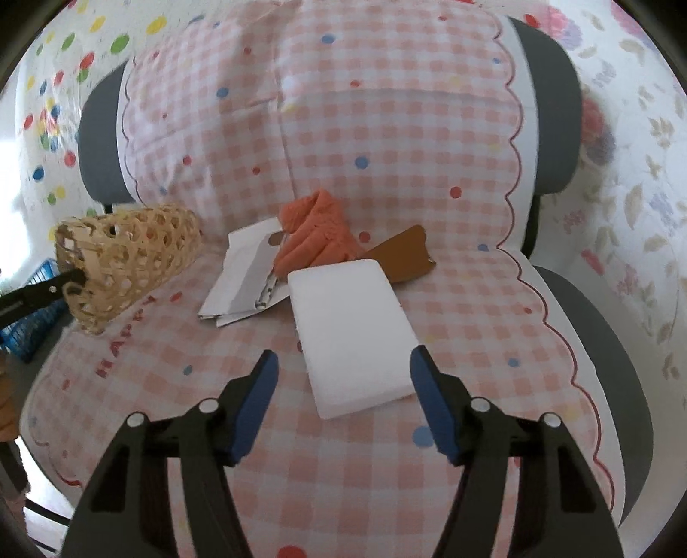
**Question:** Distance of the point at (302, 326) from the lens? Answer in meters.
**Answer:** 0.161 m

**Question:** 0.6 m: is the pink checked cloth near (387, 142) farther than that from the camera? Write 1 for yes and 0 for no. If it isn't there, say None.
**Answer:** 0

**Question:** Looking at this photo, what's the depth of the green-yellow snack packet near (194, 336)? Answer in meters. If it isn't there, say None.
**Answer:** None

